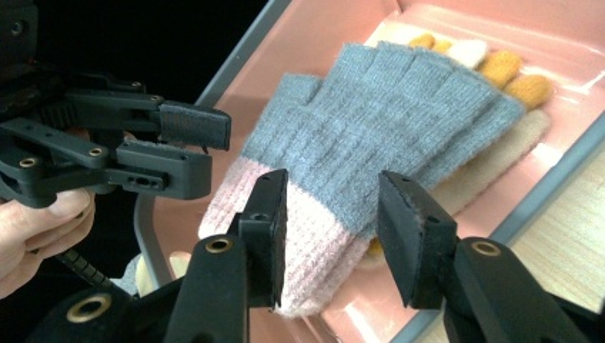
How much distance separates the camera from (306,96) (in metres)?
0.185

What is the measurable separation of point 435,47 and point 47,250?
275mm

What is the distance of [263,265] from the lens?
72mm

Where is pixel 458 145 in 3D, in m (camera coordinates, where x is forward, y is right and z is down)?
(0.149, 0.076, -0.013)

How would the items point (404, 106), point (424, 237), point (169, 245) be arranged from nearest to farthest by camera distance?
point (424, 237)
point (404, 106)
point (169, 245)

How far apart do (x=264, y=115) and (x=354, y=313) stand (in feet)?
0.449

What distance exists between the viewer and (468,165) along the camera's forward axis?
6.68 inches

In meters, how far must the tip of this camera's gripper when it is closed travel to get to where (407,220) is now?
0.038

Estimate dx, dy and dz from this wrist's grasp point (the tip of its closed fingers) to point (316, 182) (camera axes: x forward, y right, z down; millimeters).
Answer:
(44, -2, -1)

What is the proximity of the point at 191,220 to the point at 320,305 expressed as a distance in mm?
133

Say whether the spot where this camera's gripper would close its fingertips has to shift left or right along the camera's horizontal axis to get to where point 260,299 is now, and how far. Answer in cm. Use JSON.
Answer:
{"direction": "left", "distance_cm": 1.9}

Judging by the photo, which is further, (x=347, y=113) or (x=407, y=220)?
(x=347, y=113)

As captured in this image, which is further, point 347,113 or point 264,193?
point 347,113

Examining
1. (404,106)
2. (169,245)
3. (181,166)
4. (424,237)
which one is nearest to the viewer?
(424,237)

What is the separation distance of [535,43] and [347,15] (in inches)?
4.94

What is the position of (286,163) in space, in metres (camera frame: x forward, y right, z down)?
(0.168, -0.009, -0.004)

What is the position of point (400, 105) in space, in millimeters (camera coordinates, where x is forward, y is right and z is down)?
(163, 52, -35)

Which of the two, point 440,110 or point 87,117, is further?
point 87,117

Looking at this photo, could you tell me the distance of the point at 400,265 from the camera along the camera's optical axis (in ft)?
0.276

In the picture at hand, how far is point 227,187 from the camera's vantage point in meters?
0.176

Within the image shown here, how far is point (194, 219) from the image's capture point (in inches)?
9.71

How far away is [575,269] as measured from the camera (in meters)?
0.146

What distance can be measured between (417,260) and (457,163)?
9.1 cm

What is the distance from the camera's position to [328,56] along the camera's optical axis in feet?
0.824

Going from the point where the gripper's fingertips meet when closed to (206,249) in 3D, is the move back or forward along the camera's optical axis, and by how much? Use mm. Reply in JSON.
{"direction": "back", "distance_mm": 46}

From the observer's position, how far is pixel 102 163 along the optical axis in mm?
133

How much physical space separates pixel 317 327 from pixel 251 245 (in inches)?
6.26
